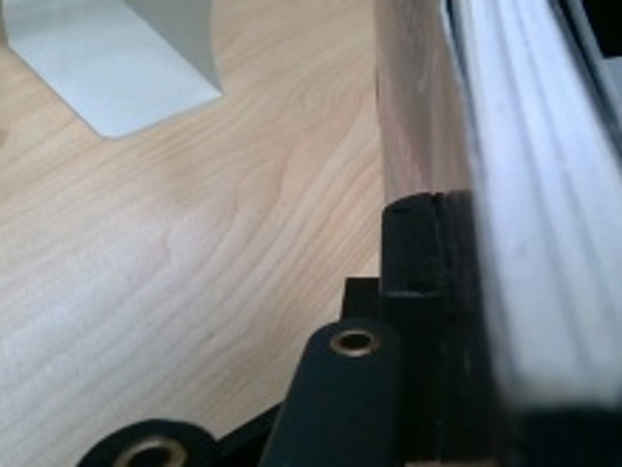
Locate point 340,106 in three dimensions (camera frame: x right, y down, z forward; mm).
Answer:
(22, -90, 432)

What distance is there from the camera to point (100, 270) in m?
0.300

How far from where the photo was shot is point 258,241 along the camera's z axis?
0.339 m

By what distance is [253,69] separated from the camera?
42.2 cm

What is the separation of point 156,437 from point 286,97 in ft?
1.206

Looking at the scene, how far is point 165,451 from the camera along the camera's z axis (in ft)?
0.219

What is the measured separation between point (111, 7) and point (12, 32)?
0.066 metres

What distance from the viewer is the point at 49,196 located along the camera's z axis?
12.37 inches

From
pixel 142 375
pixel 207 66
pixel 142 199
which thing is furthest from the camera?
pixel 207 66

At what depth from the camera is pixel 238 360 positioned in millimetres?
295

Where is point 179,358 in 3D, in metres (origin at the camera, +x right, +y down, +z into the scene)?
(-0.057, 0.055, 0.286)

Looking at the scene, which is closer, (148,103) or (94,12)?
(148,103)

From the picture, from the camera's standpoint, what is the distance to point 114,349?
0.918 feet

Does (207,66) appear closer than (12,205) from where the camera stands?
No

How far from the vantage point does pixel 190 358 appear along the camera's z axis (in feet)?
0.945

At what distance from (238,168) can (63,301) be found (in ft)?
0.406

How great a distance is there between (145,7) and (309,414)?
0.390 m
